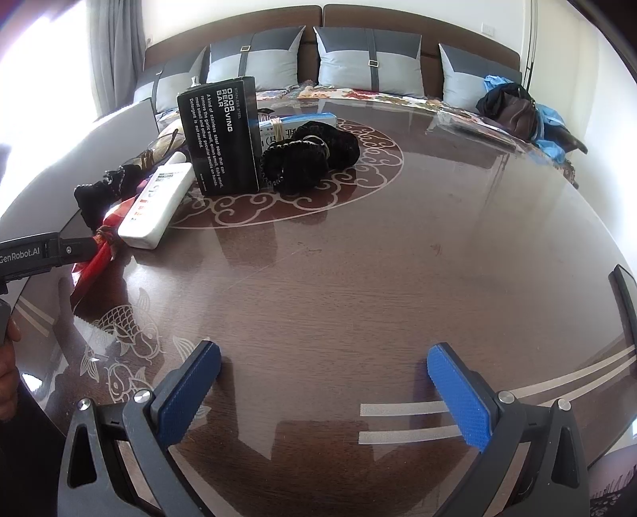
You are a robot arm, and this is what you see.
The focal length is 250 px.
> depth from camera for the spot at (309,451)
8.5cm.
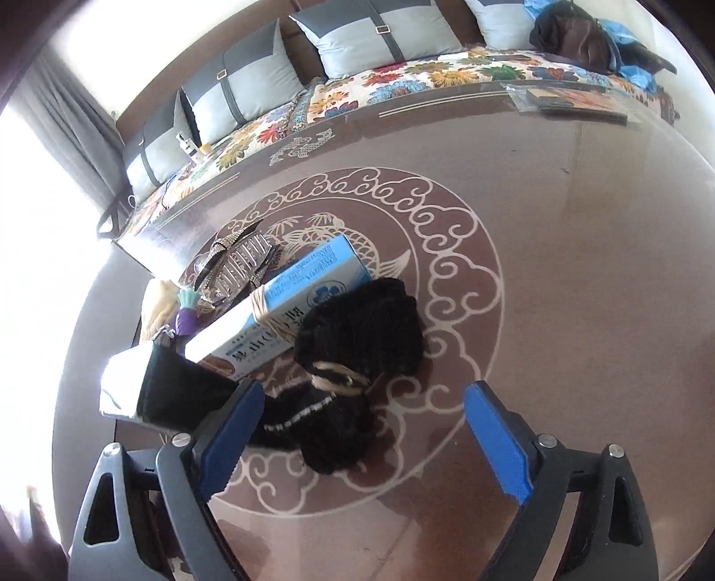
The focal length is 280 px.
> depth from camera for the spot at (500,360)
13.6cm.
